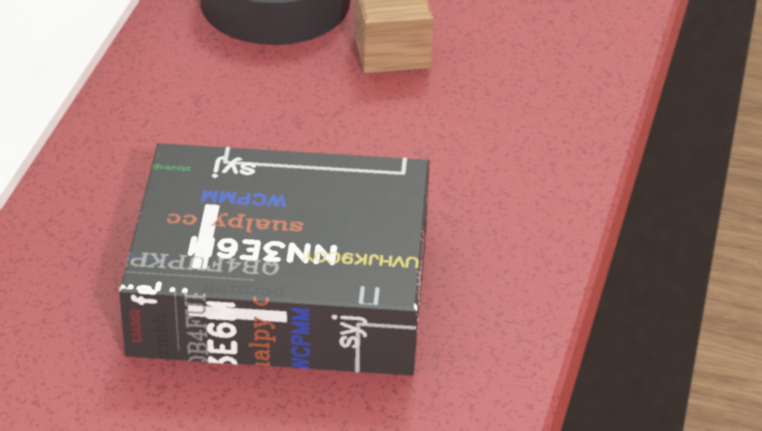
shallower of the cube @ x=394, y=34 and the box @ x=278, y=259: the box
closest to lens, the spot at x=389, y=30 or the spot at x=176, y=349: the spot at x=176, y=349
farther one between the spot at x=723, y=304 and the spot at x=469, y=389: the spot at x=723, y=304
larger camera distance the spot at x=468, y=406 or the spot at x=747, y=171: the spot at x=747, y=171
